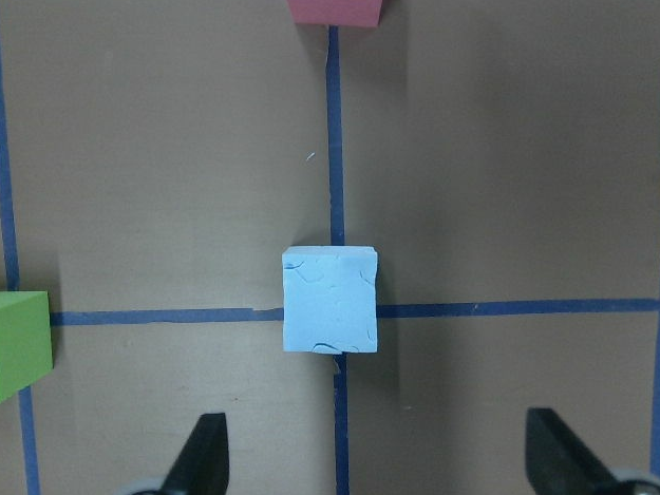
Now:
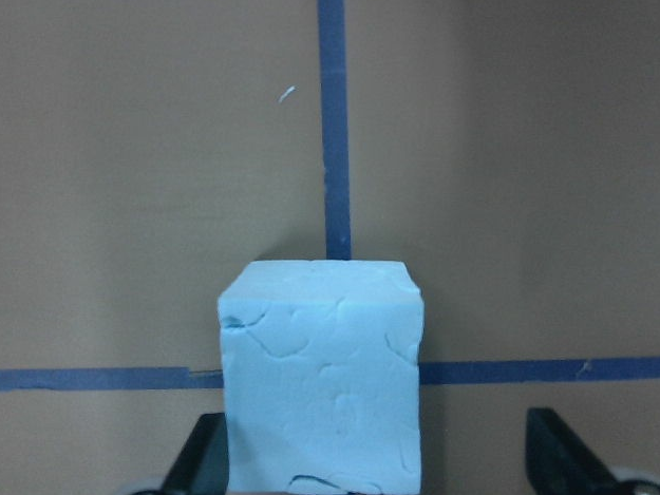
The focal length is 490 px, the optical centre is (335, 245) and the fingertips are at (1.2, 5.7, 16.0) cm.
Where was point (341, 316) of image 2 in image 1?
[339, 262]
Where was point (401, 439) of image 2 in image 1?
[368, 323]
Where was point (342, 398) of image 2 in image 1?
[340, 303]
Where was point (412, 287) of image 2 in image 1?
[374, 252]
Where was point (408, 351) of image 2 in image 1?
[370, 279]
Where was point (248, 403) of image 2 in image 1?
[296, 305]
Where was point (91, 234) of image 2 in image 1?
[201, 232]
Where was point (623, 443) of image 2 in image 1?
[498, 352]
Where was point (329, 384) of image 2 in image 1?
[334, 296]
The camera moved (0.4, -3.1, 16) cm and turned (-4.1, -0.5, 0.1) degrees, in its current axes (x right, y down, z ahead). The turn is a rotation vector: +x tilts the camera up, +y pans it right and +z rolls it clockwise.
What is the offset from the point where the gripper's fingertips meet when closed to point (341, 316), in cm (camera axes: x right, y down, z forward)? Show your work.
Same point in image 1: (339, 262)
Lens distortion: small
Corrected for the turn = (339, 262) rotated by (4.1, 0.5, -0.1) degrees = (343, 227)
Shift in y = 227 - 316 = -89 px
Pixels from centre = 227 - 245 = -18 px
Depth = (focal length × move down - pixels from centre × move ahead) / shift = (490 × (-3.1) - (-18) × 16) / (-89) = (-1519 - (-288)) / (-89) = -1231 / (-89) = 13.8 cm
Right of the camera = (x - centre x) × depth / focal length = (341 - 335) × 13.8 / 490 = 0.2 cm
Down from the camera = (y - centre y) × depth / focal length = (316 - 245) × 13.8 / 490 = 2.0 cm
Offset = (right, down, depth) - fingertips = (0.2, 2.0, 13.8) - (1.2, 5.7, 16.0) = (-1.0, -3.7, -2.2) cm
Is that point where the fingertips would close? no
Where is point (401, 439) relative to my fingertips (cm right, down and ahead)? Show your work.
Same point in image 1: (368, 323)
Lens distortion: small
Corrected for the turn = (368, 323) rotated by (4.1, 0.5, -0.1) degrees = (372, 287)
Shift in y = 287 - 439 = -152 px
Pixels from centre = 287 - 245 = 42 px
Depth = (focal length × move down - pixels from centre × move ahead) / shift = (490 × (-3.1) - 42 × 16) / (-152) = (-1519 - 672) / (-152) = -2191 / (-152) = 14.4 cm
Right of the camera = (x - centre x) × depth / focal length = (401 - 335) × 14.4 / 490 = 1.9 cm
Down from the camera = (y - centre y) × depth / focal length = (439 - 245) × 14.4 / 490 = 5.7 cm
Offset = (right, down, depth) - fingertips = (1.9, 5.7, 14.4) - (1.2, 5.7, 16.0) = (0.7, 0.0, -1.6) cm
Is that point where the fingertips would close? yes
